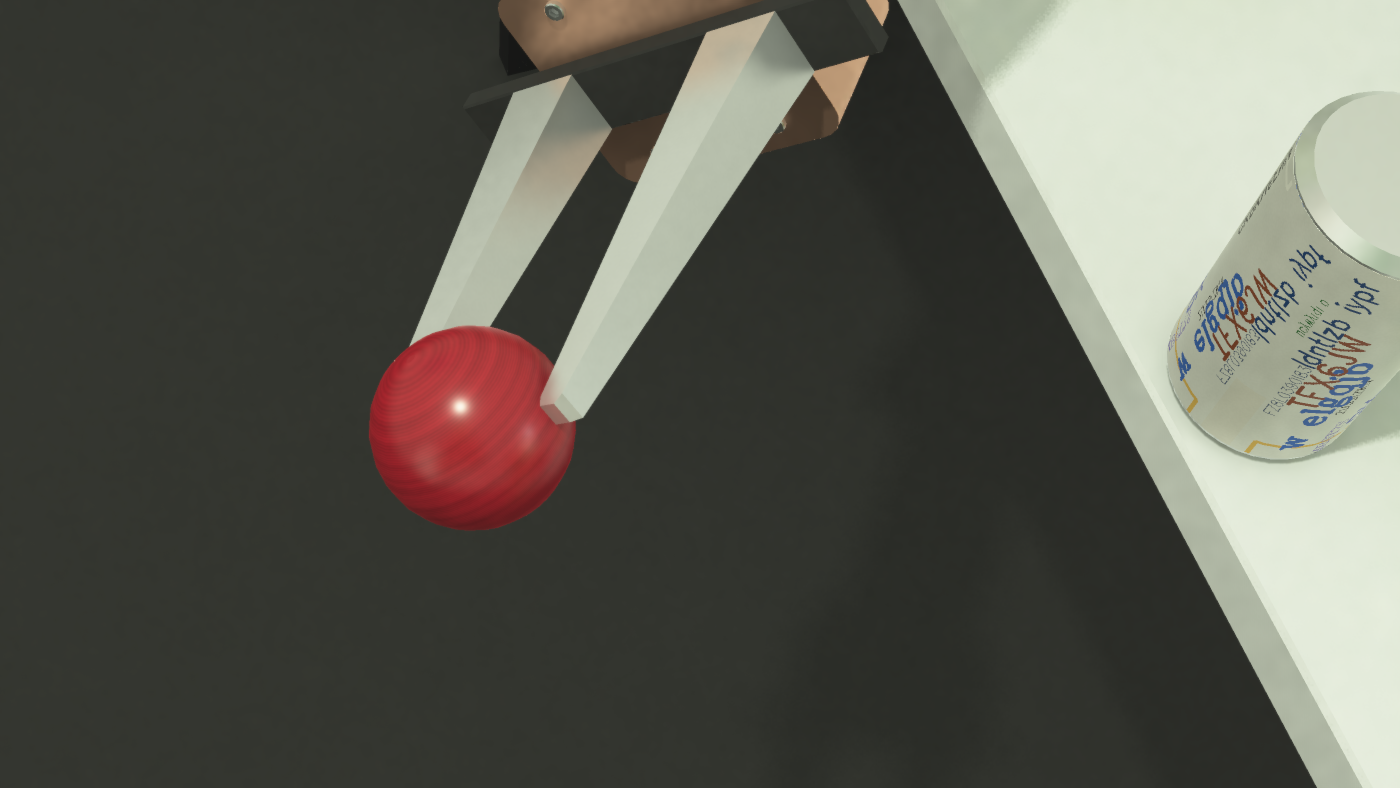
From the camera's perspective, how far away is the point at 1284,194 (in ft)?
1.80

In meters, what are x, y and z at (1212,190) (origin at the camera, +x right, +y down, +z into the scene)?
(0.185, -0.073, 0.682)

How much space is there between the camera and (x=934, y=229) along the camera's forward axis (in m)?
1.39

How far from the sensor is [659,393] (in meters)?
1.30

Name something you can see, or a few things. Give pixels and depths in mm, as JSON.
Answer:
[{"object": "ball", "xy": [468, 429], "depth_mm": 349}]

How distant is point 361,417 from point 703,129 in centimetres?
91.7

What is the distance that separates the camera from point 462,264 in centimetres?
40.7

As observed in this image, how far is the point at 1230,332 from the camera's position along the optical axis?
59.3 centimetres

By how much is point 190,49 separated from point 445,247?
252 millimetres

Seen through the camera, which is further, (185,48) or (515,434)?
(185,48)

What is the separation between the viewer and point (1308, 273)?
0.55 meters

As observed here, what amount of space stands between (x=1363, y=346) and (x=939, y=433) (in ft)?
2.47

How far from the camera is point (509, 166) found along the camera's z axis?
1.393 feet

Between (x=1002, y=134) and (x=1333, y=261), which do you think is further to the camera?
(x=1002, y=134)

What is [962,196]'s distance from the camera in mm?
1407

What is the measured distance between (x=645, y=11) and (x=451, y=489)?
12.9 centimetres

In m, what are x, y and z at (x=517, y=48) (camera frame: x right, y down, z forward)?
(-0.134, -0.253, 1.390)

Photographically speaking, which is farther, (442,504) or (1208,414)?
(1208,414)
